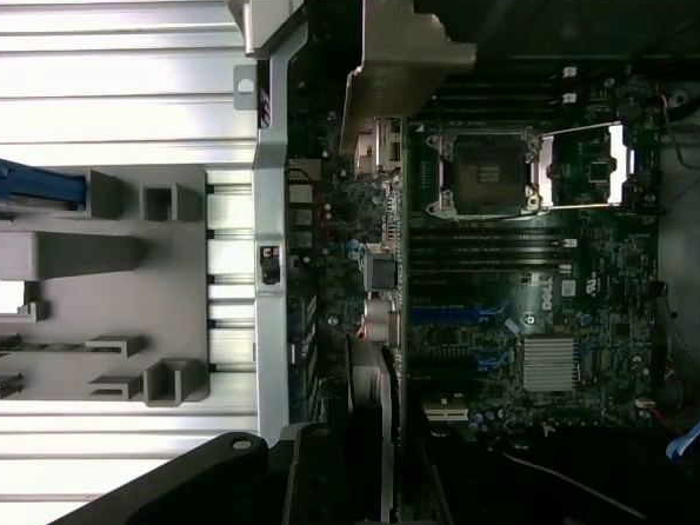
- the spot at pixel (635, 258) observed depth: 38.5 cm
- camera-to-motherboard at (498, 287) distance: 38.7 cm
- camera depth of the spot at pixel (170, 107): 40.1 cm
- the motherboard at (498, 287) to the spot at pixel (420, 298) straight line: 6.5 cm
